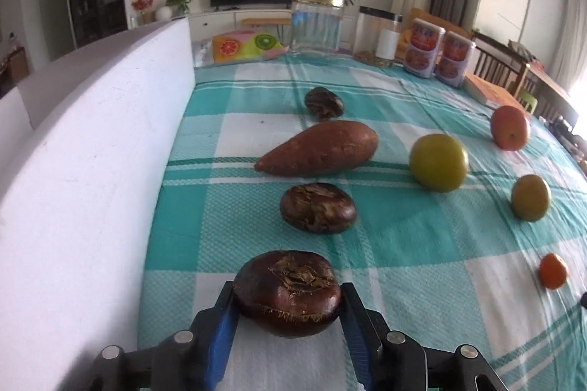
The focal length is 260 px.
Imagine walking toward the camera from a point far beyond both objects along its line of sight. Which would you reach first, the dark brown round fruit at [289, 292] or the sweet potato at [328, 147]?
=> the sweet potato
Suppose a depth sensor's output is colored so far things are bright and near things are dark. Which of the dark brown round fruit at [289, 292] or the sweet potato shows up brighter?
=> the sweet potato
